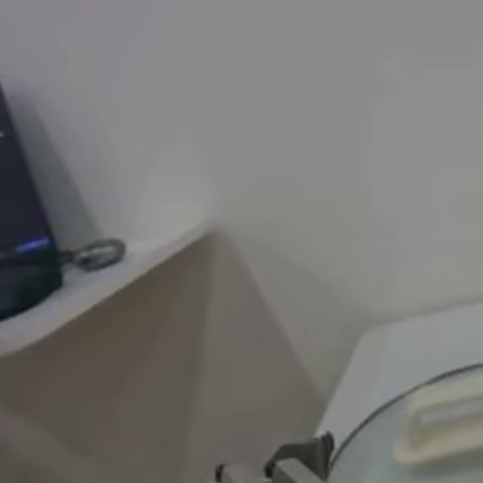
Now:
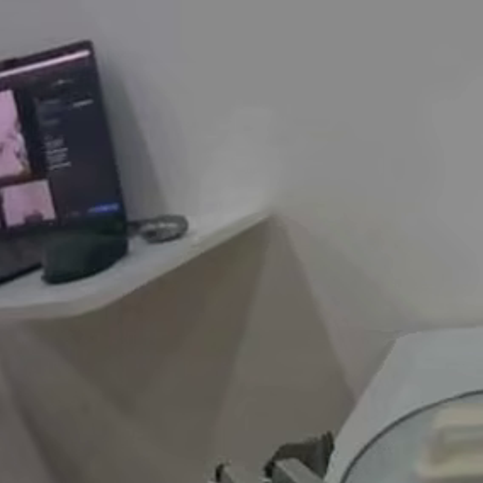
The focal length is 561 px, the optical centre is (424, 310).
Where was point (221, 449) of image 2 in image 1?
[196, 480]
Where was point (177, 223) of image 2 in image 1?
[113, 247]
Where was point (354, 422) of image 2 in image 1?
[329, 422]
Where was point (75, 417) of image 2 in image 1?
[34, 472]
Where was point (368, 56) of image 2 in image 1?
[290, 51]
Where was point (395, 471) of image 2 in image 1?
[377, 464]
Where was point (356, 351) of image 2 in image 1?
[321, 355]
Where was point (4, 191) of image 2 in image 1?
out of view
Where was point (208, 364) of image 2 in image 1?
[169, 394]
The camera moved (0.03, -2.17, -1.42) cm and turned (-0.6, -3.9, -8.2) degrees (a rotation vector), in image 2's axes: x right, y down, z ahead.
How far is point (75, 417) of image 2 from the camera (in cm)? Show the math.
Same point in image 1: (34, 472)
Lens distortion: too large to triangulate
Depth by eye ≈ 103.2 cm
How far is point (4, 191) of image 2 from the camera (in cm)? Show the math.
Same point in image 1: out of view, so can't triangulate
Depth by eye ≈ 81.7 cm
